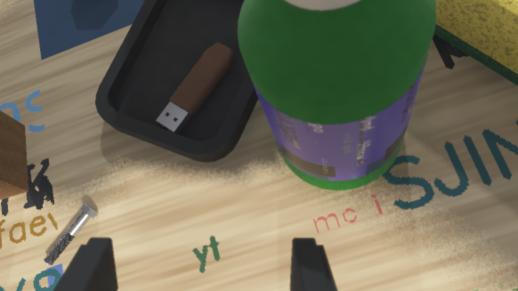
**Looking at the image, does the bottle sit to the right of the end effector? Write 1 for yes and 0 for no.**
1

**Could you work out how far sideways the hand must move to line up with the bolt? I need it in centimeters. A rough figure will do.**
7 cm left, roughly.

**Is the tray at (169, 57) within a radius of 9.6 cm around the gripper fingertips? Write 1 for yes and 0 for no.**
0

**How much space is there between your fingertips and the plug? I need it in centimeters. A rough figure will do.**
Looks like 12 cm.

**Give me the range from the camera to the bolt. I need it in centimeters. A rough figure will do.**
It's roughly 22 cm from the lens.

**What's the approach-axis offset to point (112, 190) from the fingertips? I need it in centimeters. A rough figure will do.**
Roughly 10 cm ahead of the tips.

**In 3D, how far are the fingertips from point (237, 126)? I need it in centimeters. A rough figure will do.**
Close to 10 cm.

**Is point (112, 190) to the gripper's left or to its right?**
The answer is left.

